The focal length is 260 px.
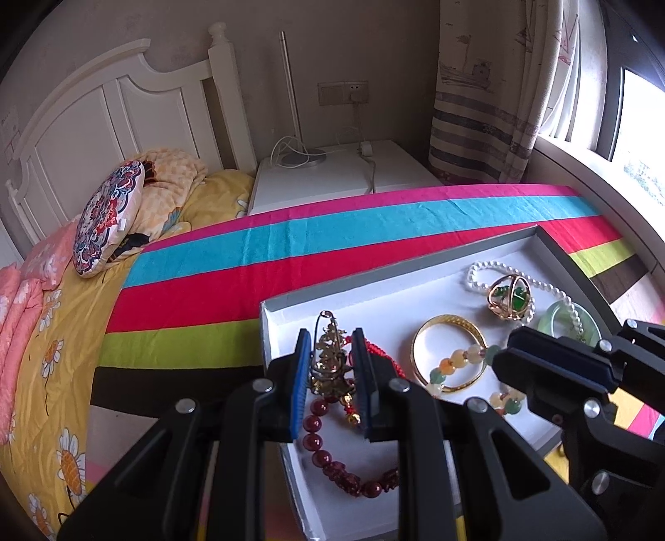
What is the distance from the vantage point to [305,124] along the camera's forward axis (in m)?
0.805

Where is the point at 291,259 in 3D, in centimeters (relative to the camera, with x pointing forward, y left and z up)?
(25.1, 3.9, 1.4)

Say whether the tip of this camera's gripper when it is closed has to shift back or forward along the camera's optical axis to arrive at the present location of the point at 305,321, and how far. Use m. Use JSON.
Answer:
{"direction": "forward", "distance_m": 0.062}

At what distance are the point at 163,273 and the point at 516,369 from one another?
33.0 centimetres

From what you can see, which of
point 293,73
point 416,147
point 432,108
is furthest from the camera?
point 416,147

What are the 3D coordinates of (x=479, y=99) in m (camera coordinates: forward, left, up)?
(0.494, -0.405, 0.477)

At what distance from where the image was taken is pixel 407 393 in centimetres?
7.3

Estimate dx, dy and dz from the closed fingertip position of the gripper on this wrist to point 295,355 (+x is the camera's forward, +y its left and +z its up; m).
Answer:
(-0.032, 0.014, 0.002)

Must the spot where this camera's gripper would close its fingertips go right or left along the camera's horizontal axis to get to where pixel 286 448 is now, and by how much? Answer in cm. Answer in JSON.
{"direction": "left", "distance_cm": 2.4}

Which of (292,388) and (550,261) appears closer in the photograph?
(292,388)

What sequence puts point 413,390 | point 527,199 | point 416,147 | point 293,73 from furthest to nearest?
point 416,147, point 293,73, point 527,199, point 413,390

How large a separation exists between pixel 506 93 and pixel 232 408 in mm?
800

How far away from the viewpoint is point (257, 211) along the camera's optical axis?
0.588 m

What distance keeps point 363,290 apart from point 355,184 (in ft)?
1.646

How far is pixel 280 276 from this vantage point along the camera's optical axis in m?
0.237

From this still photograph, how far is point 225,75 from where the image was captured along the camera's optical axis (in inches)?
22.81

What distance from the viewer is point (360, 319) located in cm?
19.2

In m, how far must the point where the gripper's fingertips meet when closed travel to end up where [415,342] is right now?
0.069

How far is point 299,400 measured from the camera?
0.253 ft

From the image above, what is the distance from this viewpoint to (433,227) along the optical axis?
0.267 metres

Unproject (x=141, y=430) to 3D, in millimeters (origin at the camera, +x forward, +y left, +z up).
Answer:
(135, 155, -127)

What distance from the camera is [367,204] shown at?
1.005 feet

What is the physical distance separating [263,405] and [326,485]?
0.094 meters

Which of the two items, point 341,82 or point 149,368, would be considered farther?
point 341,82

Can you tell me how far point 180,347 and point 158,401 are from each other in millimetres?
54

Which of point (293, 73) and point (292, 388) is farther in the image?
point (293, 73)

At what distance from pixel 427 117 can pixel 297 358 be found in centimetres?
105.8
